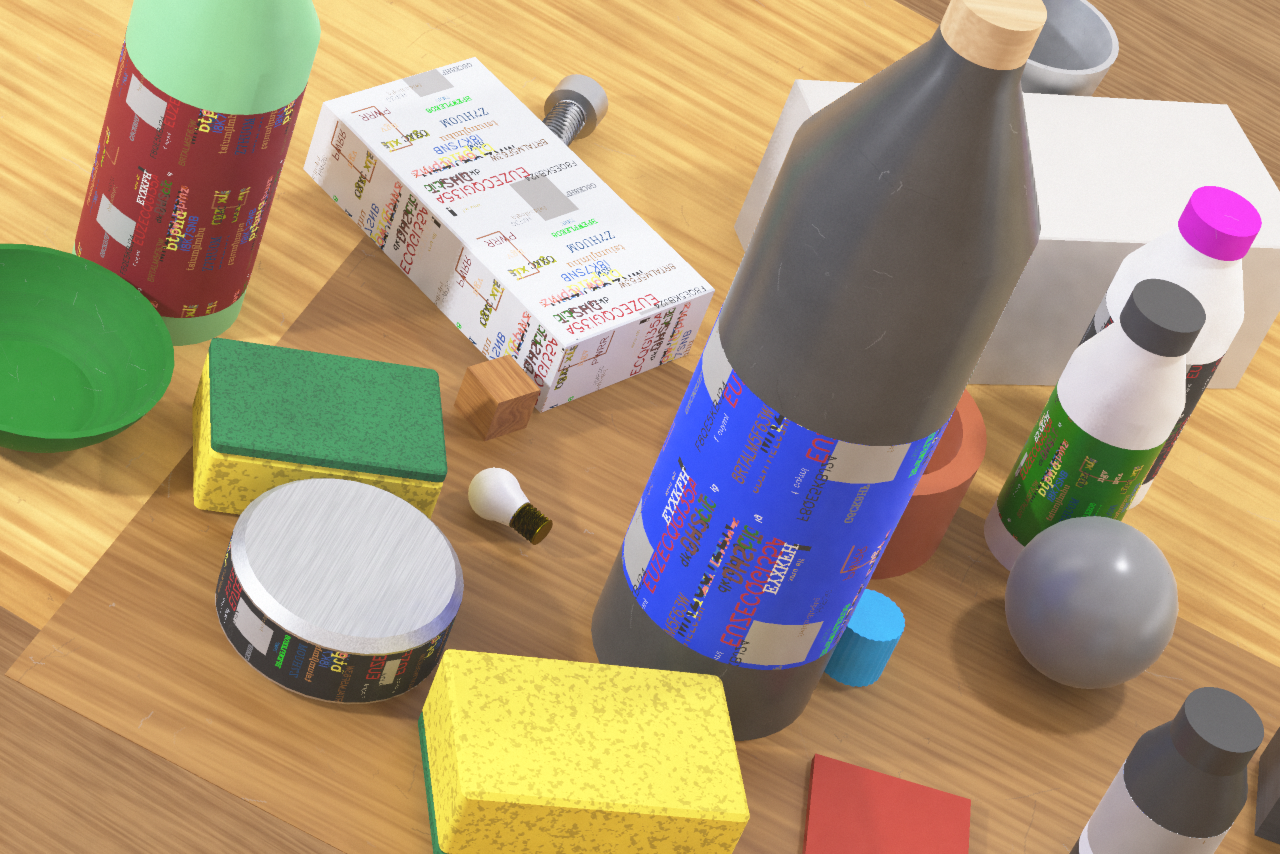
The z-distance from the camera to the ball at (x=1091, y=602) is 4ft.
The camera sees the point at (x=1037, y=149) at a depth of 5ft.
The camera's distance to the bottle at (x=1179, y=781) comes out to 4ft.
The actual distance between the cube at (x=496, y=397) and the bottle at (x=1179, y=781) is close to 1ft.
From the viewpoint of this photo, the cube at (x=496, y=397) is 4ft away.
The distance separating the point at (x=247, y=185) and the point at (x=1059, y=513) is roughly 1ft.
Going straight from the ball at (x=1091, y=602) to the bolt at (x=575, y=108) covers 1ft.
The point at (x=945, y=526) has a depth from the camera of 4ft.
